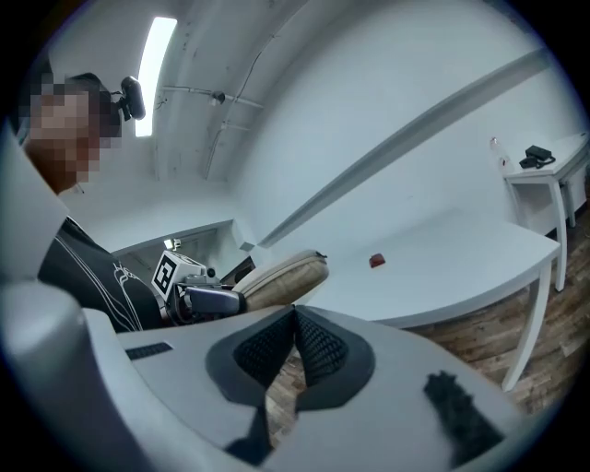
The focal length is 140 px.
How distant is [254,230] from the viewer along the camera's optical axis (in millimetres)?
2206

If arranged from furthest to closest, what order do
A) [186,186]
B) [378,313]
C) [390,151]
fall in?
[186,186]
[390,151]
[378,313]

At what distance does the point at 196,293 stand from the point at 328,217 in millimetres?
1402

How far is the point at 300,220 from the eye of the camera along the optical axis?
67.14 inches

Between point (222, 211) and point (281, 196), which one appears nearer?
point (281, 196)

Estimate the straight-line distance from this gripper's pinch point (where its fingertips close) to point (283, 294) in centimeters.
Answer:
5.3

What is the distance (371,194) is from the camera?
1.11 meters

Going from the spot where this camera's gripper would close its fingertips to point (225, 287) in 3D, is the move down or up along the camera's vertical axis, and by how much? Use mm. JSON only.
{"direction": "down", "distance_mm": 48}

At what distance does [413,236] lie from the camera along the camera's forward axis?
769 mm

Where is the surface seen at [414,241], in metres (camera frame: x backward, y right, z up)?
(-0.690, 0.709, -0.041)

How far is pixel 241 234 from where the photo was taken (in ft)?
7.30

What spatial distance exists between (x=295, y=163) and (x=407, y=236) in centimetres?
122.3

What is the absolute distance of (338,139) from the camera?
1.03 metres

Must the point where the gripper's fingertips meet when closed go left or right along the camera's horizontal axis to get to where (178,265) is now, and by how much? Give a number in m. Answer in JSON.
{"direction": "left", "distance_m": 0.174}

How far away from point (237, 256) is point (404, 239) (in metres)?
3.14

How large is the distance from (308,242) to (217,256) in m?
3.75

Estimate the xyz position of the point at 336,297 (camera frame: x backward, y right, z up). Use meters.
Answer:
(-0.637, 0.196, -0.310)

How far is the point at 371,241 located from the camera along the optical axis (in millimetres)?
1203

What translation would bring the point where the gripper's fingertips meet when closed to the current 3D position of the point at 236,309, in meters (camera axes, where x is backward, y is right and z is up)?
(-0.039, -0.063, -0.036)

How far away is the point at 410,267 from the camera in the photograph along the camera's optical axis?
0.48 m

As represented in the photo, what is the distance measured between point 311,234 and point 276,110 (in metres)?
1.57

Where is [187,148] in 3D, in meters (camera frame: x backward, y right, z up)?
(-1.608, -1.654, 1.302)

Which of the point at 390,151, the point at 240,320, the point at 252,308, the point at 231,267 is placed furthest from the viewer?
the point at 231,267

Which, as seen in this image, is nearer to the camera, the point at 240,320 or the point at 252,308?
the point at 240,320

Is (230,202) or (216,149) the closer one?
(216,149)

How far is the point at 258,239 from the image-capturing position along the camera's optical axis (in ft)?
7.18

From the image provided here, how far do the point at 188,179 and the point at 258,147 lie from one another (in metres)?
1.38
